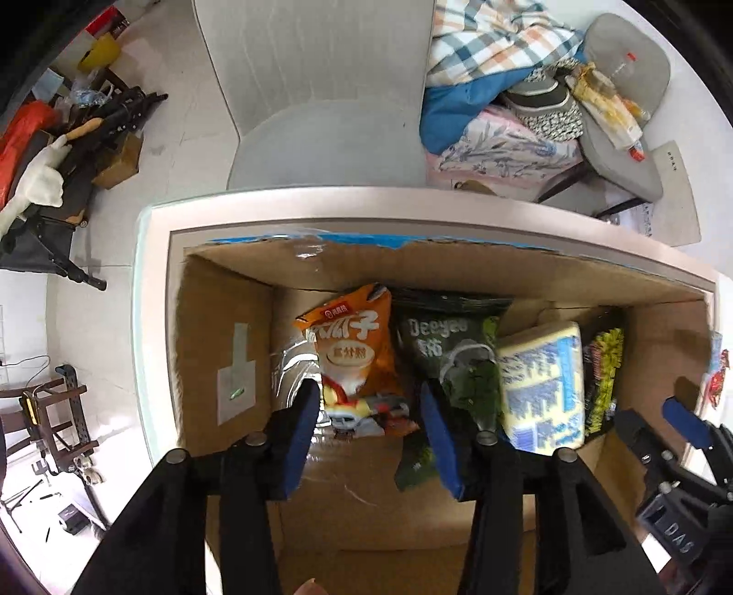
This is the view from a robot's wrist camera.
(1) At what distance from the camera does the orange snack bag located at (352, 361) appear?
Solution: approximately 13.5 cm
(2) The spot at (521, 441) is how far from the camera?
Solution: approximately 14.7 cm
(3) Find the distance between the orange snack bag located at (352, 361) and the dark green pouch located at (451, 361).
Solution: approximately 5.4 cm
